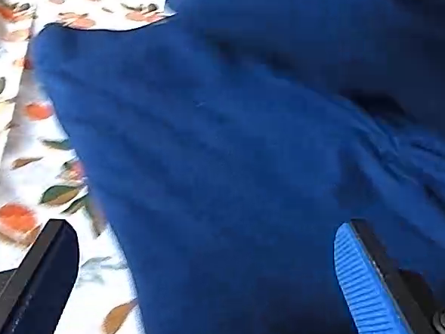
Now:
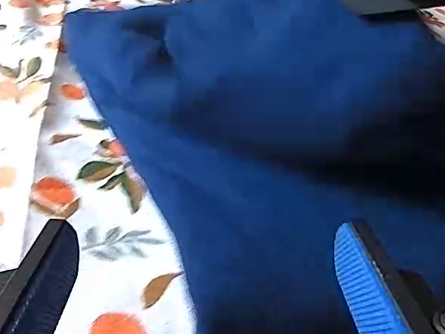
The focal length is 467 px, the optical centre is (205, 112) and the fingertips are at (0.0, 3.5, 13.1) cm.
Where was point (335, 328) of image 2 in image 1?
out of view
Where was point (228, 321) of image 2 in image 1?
out of view
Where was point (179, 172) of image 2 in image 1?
[136, 198]
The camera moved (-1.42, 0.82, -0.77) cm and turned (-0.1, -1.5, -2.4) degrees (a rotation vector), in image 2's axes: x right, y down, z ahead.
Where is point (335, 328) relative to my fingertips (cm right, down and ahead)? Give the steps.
Match in image 1: out of view, so can't triangulate
Depth by eye ≈ 15.3 cm
Right of the camera ≈ 4.7 cm
Down from the camera ≈ 7.9 cm
From the fingertips = (right, down, depth) − fingertips = (4.7, 7.9, 15.3) − (0.0, 3.5, 13.1) = (4.7, 4.4, 2.2) cm
Between the fingers? no
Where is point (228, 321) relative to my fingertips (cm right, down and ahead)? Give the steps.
Match in image 1: out of view, so can't triangulate
Depth by eye ≈ 14.0 cm
Right of the camera ≈ 0.7 cm
Down from the camera ≈ 6.7 cm
From the fingertips = (right, down, depth) − fingertips = (0.7, 6.7, 14.0) − (0.0, 3.5, 13.1) = (0.7, 3.2, 0.9) cm
Between the fingers? no
